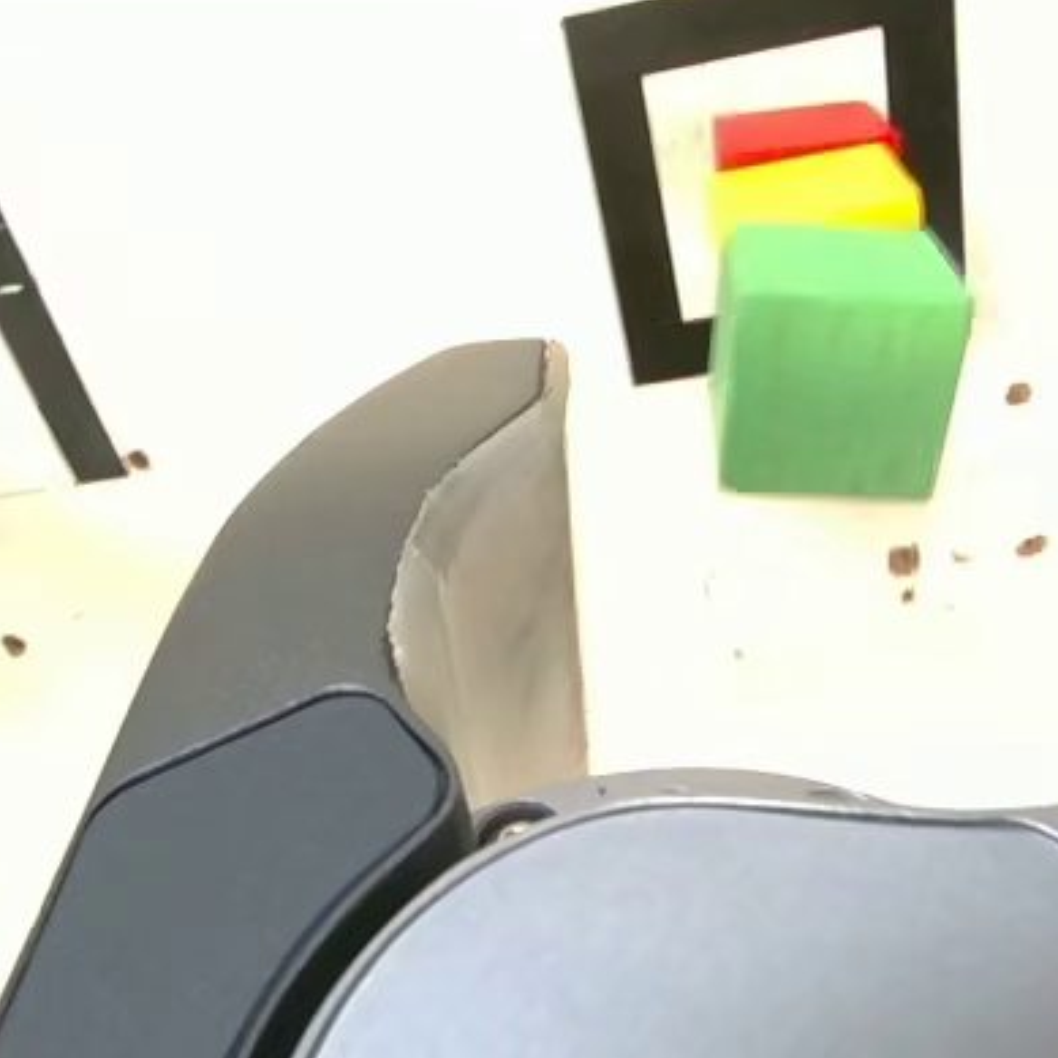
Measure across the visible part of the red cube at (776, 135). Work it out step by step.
Real size ≈ 4.2 cm
Endpoints: (713, 142), (892, 125)
Size in the image = √((892 − 713)² + (142 − 125)²) = 180 px
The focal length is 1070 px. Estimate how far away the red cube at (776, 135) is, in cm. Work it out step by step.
Distance from the camera = focal length × real size / size in the image = 1070 × 4.2 / 180 = 25.0 cm
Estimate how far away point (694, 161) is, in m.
0.286
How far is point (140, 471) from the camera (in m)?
0.350
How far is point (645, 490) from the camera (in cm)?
33.8
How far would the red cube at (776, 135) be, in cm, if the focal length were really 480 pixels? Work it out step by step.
Distance from the camera = focal length × real size / size in the image = 480 × 4.2 / 180 = 11.2 cm
